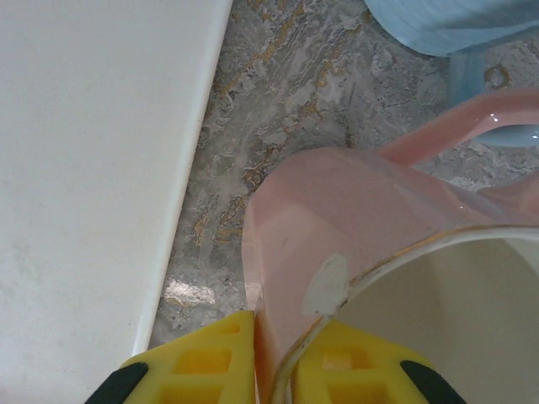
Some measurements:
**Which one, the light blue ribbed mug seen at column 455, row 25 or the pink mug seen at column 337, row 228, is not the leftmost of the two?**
the light blue ribbed mug

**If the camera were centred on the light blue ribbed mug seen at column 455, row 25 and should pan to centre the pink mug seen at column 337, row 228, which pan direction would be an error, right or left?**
right

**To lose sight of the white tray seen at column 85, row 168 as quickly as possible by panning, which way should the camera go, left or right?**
right

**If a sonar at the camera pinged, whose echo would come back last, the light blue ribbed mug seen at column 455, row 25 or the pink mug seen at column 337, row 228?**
the light blue ribbed mug

